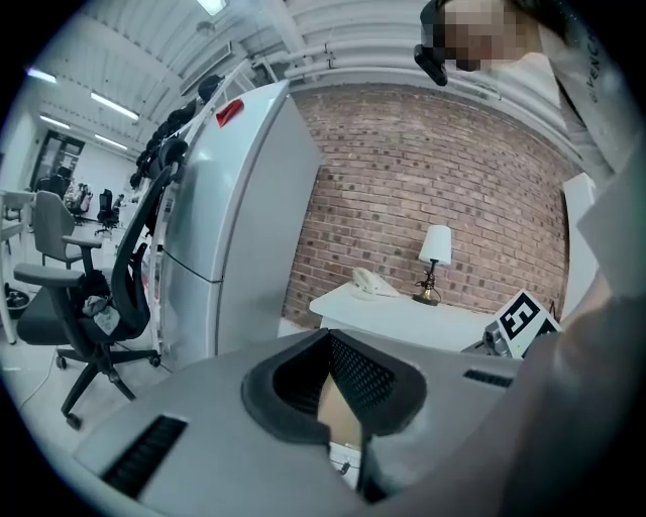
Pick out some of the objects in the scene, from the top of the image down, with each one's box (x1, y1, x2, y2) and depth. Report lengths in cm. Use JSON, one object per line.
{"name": "white refrigerator", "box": [159, 82, 320, 371], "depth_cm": 46.2}
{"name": "white table lamp", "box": [413, 225, 452, 306], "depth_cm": 60.5}
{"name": "white telephone", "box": [353, 268, 399, 301], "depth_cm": 58.6}

